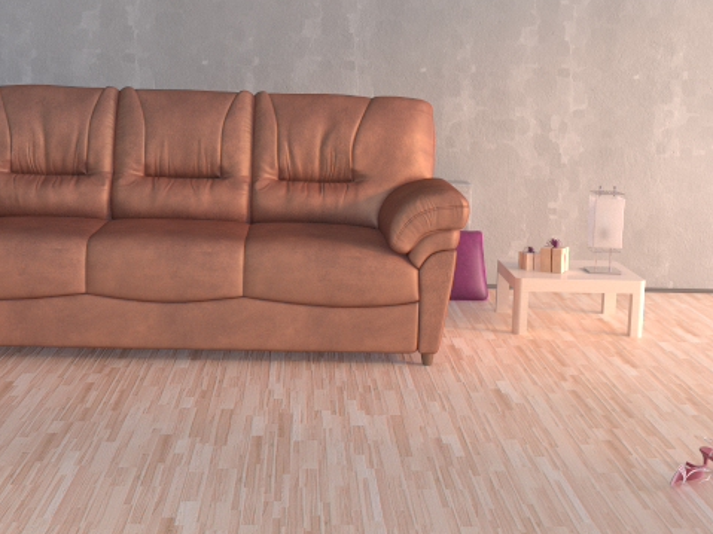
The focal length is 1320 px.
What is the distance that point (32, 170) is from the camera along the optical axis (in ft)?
17.7

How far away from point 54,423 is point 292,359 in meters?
1.15

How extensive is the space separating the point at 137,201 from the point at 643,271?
2.69m

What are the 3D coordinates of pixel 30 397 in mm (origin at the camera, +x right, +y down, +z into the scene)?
(-1047, 421, 4271)

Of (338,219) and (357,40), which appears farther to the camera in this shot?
(357,40)

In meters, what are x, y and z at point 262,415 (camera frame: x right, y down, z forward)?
(-0.29, 0.47, 4.14)

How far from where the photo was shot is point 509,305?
20.1ft

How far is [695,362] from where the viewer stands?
5058 millimetres

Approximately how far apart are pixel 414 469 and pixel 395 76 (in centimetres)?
315

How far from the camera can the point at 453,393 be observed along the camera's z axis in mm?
4475

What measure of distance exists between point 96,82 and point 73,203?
4.09 ft

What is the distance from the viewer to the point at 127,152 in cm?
537

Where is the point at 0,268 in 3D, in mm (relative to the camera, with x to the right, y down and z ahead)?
(-1257, 5, 4702)

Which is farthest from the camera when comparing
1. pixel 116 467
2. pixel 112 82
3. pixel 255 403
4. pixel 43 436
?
pixel 112 82

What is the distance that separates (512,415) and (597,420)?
0.27m

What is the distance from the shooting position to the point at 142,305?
4.77 meters

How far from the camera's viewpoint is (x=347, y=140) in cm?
541

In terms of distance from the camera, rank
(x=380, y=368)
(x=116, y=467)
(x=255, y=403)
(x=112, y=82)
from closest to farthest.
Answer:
1. (x=116, y=467)
2. (x=255, y=403)
3. (x=380, y=368)
4. (x=112, y=82)

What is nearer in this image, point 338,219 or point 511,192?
point 338,219

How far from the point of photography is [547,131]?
6.48 metres

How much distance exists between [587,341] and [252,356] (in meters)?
1.41

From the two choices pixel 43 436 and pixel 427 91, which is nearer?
pixel 43 436

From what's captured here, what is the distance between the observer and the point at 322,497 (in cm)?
338
